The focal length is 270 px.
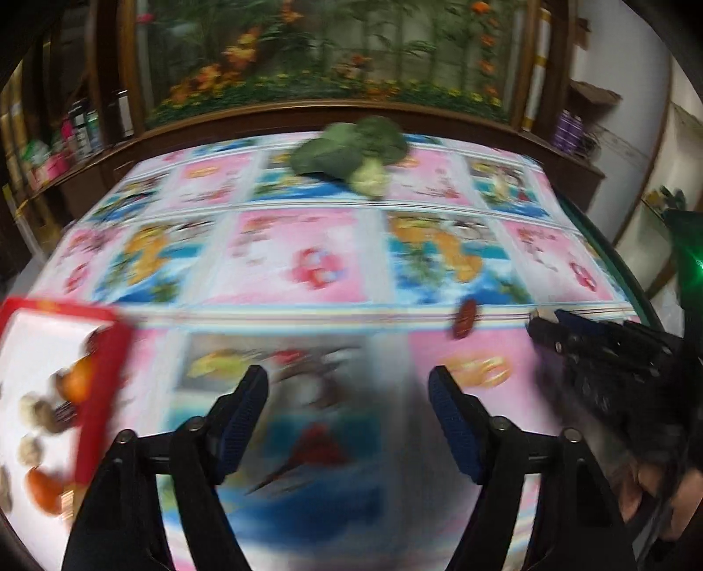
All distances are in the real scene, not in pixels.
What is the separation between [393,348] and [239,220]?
0.633ft

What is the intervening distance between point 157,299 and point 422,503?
0.225 m

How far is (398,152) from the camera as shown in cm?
28.1

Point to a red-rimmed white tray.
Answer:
(103, 391)

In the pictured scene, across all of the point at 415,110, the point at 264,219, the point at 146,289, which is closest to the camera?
the point at 146,289

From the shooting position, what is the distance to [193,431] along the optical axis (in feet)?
0.214

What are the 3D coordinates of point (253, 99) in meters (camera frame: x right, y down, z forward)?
(-0.389, -0.814, 0.846)

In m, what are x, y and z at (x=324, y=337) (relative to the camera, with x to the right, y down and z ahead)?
(-0.014, 0.024, 0.163)

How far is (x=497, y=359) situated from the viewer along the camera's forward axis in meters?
0.154

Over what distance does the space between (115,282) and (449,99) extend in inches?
50.01

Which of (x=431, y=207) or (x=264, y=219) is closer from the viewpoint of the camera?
(x=264, y=219)

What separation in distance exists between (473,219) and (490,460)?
0.263m

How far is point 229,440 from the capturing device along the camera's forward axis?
2.74 inches

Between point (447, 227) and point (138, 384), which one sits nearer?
point (138, 384)

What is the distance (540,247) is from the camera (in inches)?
9.63

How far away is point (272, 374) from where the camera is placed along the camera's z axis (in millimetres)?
145

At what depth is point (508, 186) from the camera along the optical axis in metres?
0.328

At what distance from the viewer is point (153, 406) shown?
4.85 inches
